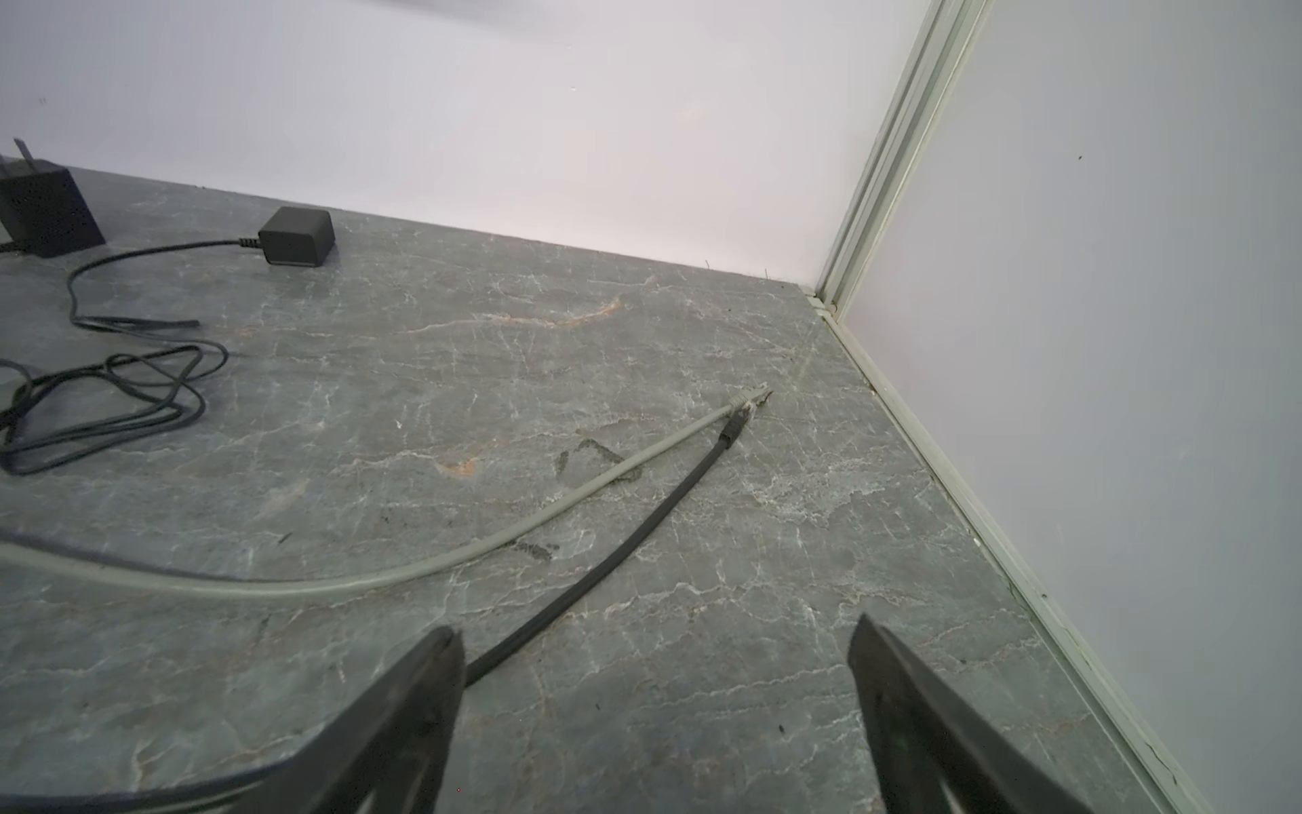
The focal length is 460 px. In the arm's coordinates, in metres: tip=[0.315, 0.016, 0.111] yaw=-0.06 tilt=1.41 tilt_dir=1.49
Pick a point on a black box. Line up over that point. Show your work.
Black box: pixel (296, 239)
Going straight down, the gripper lands at: (604, 807)
Gap right in the picture ≈ -0.263 m
Gap up in the picture ≈ 0.298 m
Picture right, in the arm's axes = (cos(yaw), sin(yaw)) = (cos(-0.06), sin(-0.06)) = (0.998, -0.060)
Picture up, in the arm's axes = (-sin(yaw), cos(yaw)) = (0.060, 0.998)
Move = gap right · picture right + gap up · picture up = -0.263 · (0.998, -0.060) + 0.298 · (0.060, 0.998) = (-0.245, 0.313) m
Target = tip + move = (0.315, 0.016) + (-0.245, 0.313) = (0.070, 0.329) m
Distance to move = √((-0.245)² + 0.313²) = 0.397 m
Lined up before moving (within 0.02 m)? 0.397 ≥ 0.02, so no
